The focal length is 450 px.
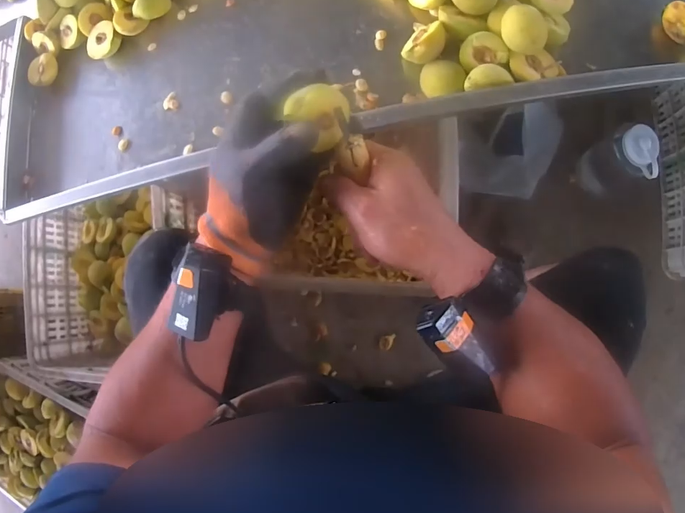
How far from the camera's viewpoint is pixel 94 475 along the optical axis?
9.99 inches

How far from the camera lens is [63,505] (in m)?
0.210

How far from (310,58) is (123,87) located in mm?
291

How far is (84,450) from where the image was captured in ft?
1.023

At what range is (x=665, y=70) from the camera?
432 mm

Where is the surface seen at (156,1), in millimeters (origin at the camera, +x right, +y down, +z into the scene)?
(-272, -385, 547)

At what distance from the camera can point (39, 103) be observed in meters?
0.598

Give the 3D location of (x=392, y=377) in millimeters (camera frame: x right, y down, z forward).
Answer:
(107, 250, 896)

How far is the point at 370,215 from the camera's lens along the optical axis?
33.2cm

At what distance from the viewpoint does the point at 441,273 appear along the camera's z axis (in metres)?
0.328

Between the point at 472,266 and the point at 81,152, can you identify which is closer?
the point at 472,266

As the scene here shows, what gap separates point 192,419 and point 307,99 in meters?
0.292

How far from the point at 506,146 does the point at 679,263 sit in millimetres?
498

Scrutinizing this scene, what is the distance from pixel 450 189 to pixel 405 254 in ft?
1.116

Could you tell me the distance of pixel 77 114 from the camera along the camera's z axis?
579 mm

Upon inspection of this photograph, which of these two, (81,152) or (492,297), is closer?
(492,297)

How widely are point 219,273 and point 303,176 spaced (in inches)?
4.16

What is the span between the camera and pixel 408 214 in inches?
12.77

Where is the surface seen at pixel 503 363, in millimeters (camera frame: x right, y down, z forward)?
(125, 83, 321)

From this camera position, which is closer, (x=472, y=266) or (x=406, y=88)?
(x=472, y=266)

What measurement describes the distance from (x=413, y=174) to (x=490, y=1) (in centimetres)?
28.6
